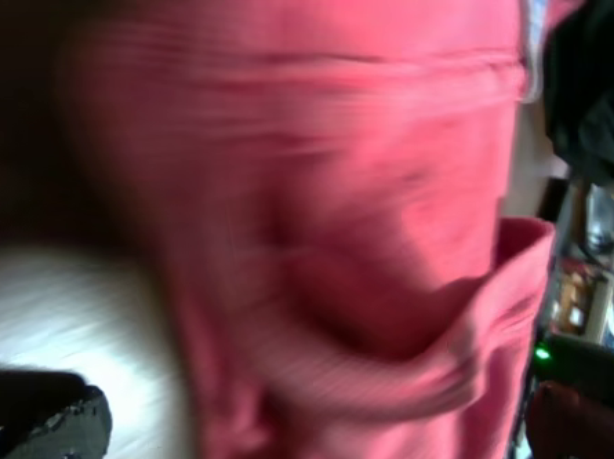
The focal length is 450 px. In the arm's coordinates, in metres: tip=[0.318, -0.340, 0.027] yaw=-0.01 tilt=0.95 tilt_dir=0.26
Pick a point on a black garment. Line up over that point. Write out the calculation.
Black garment: at (591, 68)
Where the gripper would land: (311, 407)
Error right in the image: about 0.372 m
Error up in the image: about 0.117 m
Image right, in the arm's axes = (cos(yaw), sin(yaw)) = (cos(-0.01), sin(-0.01)) = (1.000, -0.010)
Image up, in the arm's axes = (-sin(yaw), cos(yaw)) = (0.010, 1.000)
Move = error right * image right + error up * image up = 0.372 * (1.000, -0.010) + 0.117 * (0.010, 1.000) = (0.373, 0.113) m
Goal = tip + move = (0.318, -0.340) + (0.373, 0.113) = (0.691, -0.227) m
Distance to move = sqrt(0.373^2 + 0.113^2) = 0.390 m
Already lined up (within 0.02 m)? 0.390 >= 0.02, so no
